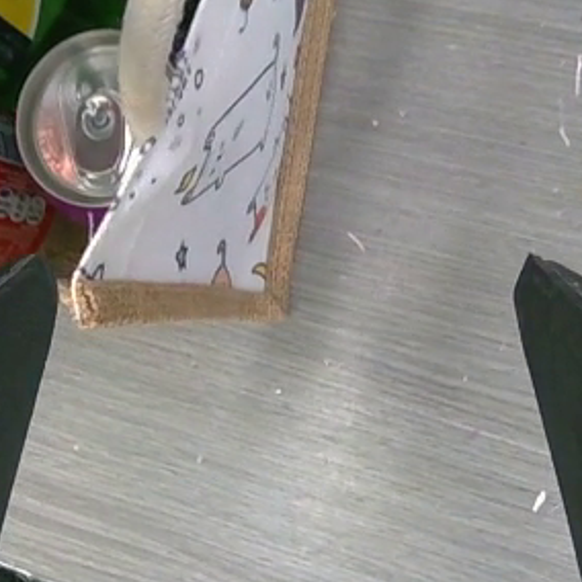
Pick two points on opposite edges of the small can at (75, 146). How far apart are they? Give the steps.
True span ≈ 5.7 cm
Edge pixels: (61, 43), (86, 226)
Span in pixels = sqrt((86 - 61)^2 + (226 - 43)^2) = 185 px
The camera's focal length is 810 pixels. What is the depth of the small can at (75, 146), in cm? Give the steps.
Depth = focal length * true span / span in pixels = 810 * 5.7 / 185 = 25.0 cm
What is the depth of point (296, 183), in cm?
34.1
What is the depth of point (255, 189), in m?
0.298
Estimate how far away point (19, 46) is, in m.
0.257
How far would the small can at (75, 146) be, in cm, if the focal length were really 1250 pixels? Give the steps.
Depth = focal length * true span / span in pixels = 1250 * 5.7 / 185 = 38.5 cm
